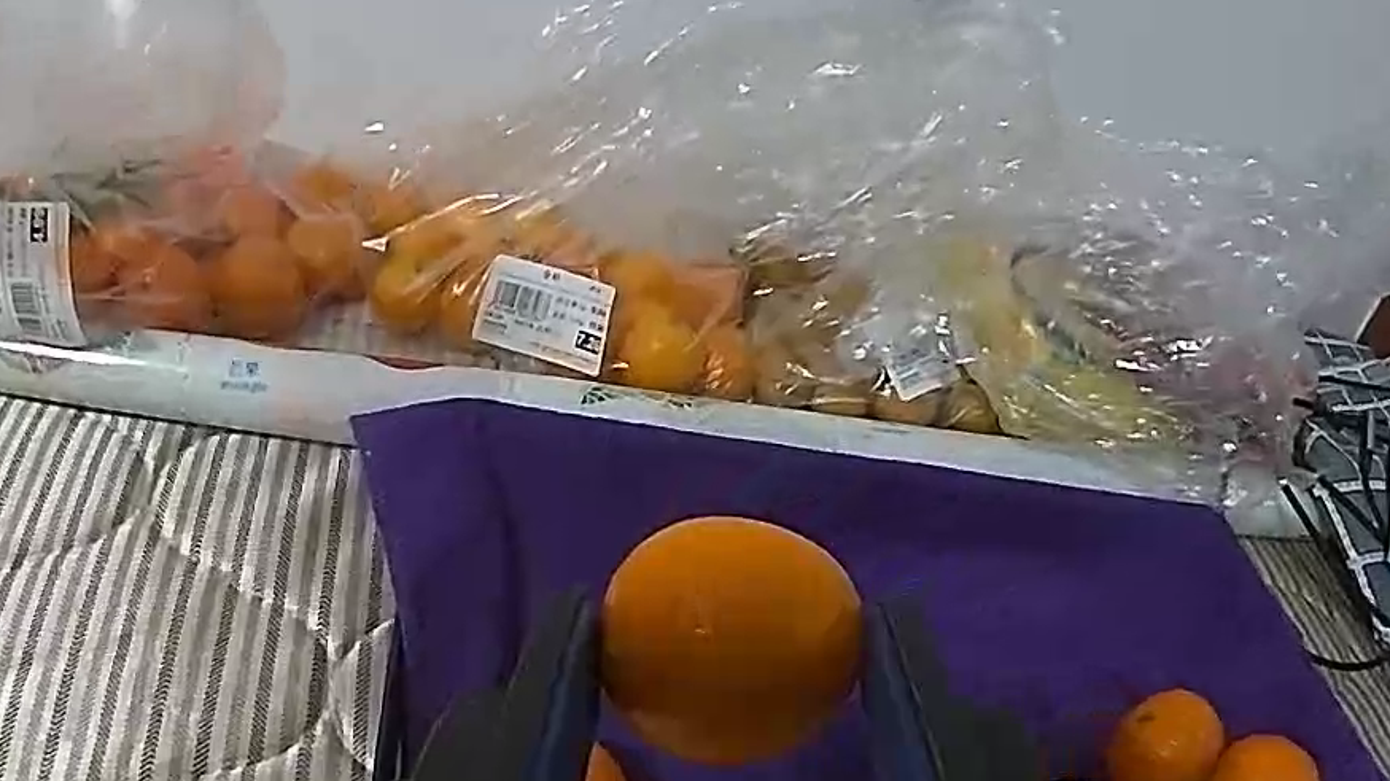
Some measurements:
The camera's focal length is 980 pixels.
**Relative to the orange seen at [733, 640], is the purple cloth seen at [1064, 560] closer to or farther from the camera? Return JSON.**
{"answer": "farther"}

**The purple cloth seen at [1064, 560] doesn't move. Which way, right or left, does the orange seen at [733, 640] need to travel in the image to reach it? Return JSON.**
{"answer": "right"}

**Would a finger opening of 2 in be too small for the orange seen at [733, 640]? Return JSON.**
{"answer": false}

